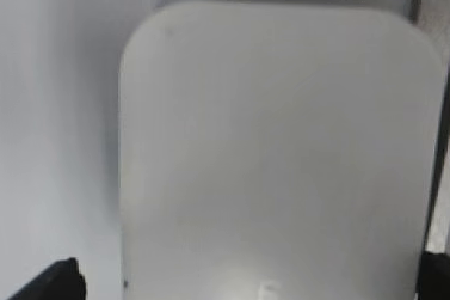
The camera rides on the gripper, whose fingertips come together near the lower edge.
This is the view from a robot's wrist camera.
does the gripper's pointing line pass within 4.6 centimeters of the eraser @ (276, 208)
Yes.
